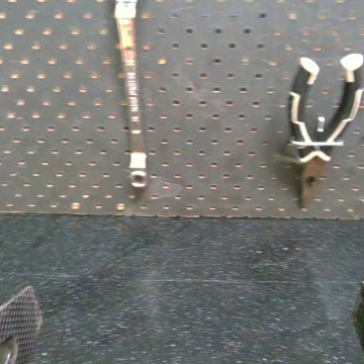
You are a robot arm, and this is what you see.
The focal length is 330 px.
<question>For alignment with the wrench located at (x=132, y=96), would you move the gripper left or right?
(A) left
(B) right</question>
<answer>(A)</answer>
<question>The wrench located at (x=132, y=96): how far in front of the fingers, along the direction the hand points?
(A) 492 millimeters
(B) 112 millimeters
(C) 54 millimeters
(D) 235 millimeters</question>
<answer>(D)</answer>
